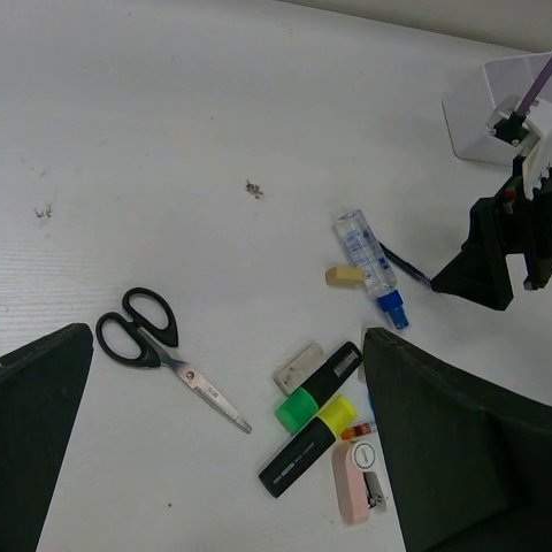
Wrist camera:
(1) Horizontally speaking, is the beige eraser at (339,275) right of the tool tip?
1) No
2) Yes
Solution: 2
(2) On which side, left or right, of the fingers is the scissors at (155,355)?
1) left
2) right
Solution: 1
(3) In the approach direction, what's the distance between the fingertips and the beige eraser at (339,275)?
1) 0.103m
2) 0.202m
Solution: 2
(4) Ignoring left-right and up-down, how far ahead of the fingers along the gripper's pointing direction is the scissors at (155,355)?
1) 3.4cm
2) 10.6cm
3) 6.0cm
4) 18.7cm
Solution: 2
